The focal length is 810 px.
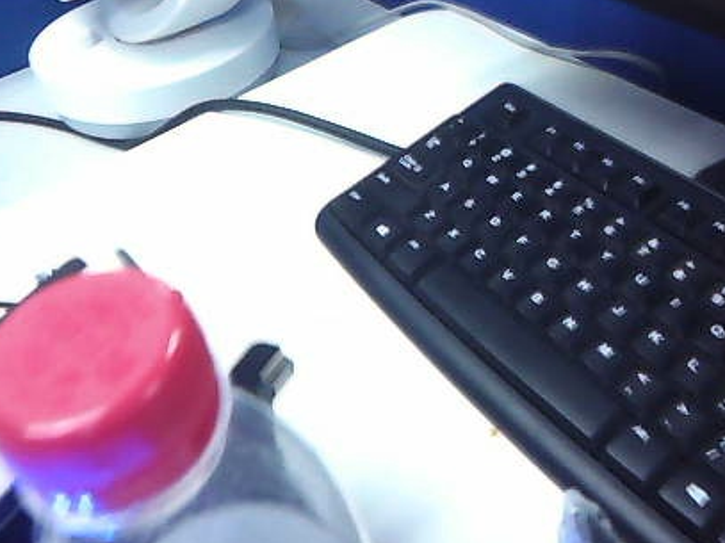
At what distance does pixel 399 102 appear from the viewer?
0.538 m

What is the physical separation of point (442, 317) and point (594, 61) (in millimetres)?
261

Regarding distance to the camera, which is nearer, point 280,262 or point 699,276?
point 699,276

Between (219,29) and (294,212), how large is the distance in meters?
0.245

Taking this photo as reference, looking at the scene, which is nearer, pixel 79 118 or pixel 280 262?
pixel 280 262

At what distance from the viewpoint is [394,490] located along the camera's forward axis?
342 mm

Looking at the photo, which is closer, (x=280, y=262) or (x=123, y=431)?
(x=123, y=431)

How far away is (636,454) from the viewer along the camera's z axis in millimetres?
319

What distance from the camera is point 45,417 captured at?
0.099 meters

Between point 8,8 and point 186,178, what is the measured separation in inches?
13.06

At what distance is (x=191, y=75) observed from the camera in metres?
0.593

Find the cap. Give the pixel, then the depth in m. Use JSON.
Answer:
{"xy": [98, 390], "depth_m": 0.101}

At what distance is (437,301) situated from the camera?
38.5 centimetres

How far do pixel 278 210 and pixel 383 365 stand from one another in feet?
0.426

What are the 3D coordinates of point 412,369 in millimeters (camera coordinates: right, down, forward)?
(23, 45, 384)

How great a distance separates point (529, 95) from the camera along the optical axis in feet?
1.517

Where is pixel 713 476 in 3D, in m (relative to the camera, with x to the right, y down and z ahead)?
(0.127, 0.074, 0.308)

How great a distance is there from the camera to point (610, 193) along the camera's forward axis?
40.2 cm
